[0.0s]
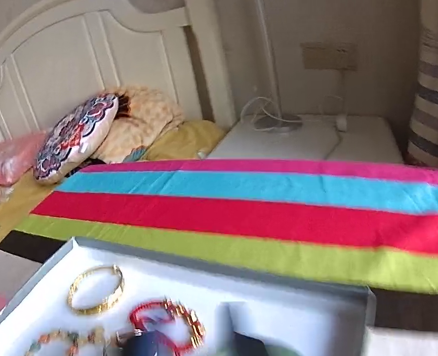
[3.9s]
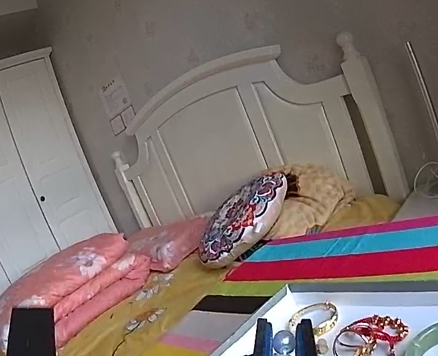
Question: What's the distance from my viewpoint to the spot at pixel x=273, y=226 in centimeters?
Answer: approx. 114.6 cm

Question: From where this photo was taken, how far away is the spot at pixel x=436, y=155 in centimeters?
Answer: approx. 108.8 cm

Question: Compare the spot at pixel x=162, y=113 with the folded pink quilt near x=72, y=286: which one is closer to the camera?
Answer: the folded pink quilt near x=72, y=286

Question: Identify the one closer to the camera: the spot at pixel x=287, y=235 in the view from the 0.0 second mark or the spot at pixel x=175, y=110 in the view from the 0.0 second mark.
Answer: the spot at pixel x=287, y=235 in the view from the 0.0 second mark

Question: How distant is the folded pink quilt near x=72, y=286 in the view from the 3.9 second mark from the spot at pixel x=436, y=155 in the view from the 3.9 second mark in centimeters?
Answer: approx. 137.1 cm

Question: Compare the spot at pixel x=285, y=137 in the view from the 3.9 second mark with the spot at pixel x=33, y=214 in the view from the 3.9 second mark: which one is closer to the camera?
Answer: the spot at pixel x=285, y=137 in the view from the 3.9 second mark

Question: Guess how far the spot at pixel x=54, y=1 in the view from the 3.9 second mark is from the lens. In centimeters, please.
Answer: approx. 230.9 cm

